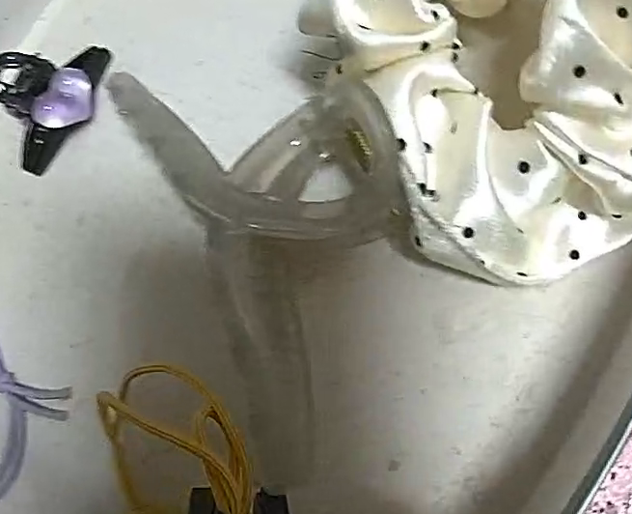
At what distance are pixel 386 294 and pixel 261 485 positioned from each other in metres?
0.054

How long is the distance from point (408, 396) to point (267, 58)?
0.096m

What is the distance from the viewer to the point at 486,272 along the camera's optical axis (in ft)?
0.400

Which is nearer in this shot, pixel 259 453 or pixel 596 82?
pixel 596 82

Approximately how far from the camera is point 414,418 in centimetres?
13.0

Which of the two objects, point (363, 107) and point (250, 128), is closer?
point (363, 107)

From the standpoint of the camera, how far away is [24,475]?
5.66 inches

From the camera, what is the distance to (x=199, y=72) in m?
0.161

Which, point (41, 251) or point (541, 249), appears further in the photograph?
point (41, 251)

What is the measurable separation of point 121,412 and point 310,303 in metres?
0.055

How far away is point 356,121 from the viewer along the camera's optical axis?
0.401 ft

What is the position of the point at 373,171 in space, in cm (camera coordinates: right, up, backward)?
(1.2, 1.8, -12.1)

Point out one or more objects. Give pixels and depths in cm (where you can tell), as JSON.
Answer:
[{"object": "yellow hair tie", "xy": [178, 442]}, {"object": "cream dotted scrunchie", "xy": [518, 76]}, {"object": "purple gem", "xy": [53, 95], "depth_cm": 14.9}, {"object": "purple hair tie", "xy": [1, 395]}]

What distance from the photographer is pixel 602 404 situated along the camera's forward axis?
0.110 m

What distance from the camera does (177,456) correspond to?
0.446 ft

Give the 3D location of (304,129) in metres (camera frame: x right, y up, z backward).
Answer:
(-0.002, 0.028, -0.129)

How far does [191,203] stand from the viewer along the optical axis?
0.147m

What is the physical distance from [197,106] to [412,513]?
0.118 meters
